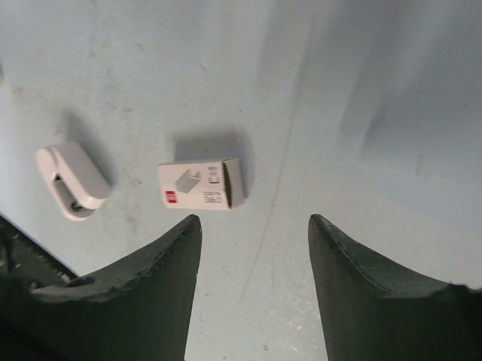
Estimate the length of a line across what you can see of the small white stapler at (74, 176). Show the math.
Real size ~ 4.2 cm
Edge pixels: (50, 191), (94, 164)
Size in pixels = sqrt((94 - 50)**2 + (191 - 164)**2) = 52 px
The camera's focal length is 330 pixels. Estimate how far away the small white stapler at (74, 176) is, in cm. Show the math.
Depth = focal length * real size / size in pixels = 330 * 4.2 / 52 = 26.7 cm
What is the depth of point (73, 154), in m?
0.26
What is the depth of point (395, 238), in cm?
16.6
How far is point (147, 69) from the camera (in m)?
0.22
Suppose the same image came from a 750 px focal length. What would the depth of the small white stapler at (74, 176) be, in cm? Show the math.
Depth = focal length * real size / size in pixels = 750 * 4.2 / 52 = 60.6 cm
